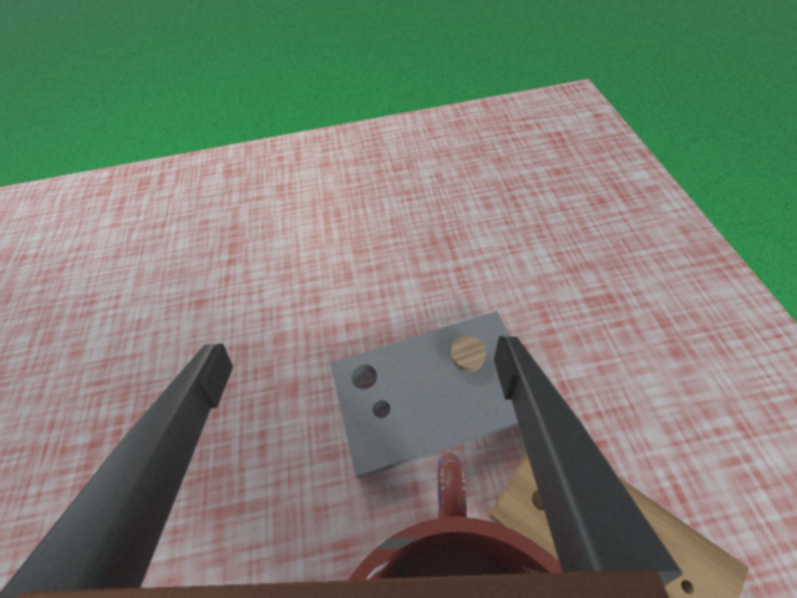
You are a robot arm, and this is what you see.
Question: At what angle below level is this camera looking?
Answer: 58 degrees

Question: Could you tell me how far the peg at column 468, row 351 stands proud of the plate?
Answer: 0.8 cm

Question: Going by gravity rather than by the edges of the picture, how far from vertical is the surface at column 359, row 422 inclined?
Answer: 90 degrees

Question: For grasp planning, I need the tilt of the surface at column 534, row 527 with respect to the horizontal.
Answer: 0 degrees

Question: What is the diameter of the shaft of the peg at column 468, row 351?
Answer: 2.4 cm

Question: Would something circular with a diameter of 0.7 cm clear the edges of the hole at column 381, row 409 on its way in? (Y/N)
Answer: Y

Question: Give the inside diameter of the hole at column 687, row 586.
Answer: 0.6 cm

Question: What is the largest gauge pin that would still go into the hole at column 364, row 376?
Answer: 1.8 cm

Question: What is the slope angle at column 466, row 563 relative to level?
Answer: 0 degrees

